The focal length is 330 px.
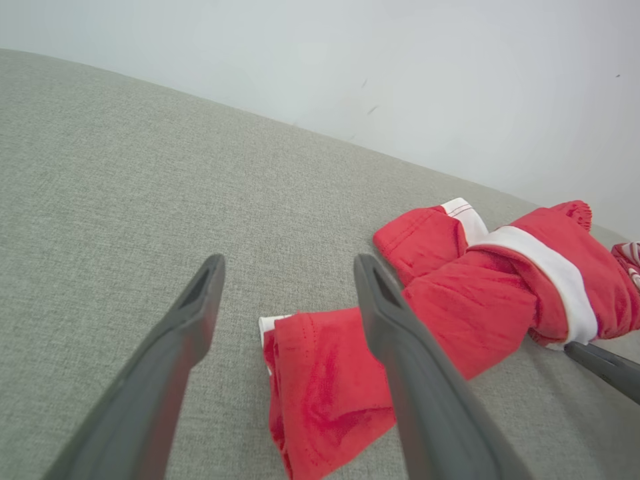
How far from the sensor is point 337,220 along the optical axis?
0.847 ft

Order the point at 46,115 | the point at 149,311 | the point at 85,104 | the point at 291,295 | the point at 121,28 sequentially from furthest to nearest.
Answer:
1. the point at 121,28
2. the point at 85,104
3. the point at 46,115
4. the point at 291,295
5. the point at 149,311

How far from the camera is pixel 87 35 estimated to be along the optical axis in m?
0.42

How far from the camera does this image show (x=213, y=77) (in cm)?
48.3

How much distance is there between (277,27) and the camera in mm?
451

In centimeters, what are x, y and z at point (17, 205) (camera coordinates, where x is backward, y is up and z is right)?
(-16.1, 2.0, -17.1)

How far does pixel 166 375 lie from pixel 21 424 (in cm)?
10.5

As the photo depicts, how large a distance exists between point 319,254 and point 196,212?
87 mm

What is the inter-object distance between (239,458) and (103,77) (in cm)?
36.8

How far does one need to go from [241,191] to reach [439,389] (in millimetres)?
204

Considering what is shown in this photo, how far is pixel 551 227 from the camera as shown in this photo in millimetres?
242

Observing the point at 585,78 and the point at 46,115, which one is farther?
the point at 585,78

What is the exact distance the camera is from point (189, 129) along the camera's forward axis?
27.8cm

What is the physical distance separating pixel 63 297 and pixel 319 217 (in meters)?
0.17

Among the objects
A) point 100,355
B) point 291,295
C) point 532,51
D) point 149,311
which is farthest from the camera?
point 532,51

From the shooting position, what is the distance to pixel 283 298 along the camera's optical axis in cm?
18.8

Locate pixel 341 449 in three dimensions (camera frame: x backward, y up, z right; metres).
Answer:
(-0.141, -0.089, 0.009)

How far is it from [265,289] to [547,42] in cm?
60.5

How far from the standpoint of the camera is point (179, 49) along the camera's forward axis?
450 millimetres

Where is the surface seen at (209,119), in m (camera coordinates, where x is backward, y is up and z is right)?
(-0.309, 0.120, -0.110)

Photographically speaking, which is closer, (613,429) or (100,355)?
(100,355)

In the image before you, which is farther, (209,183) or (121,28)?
(121,28)

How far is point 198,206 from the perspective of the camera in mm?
211
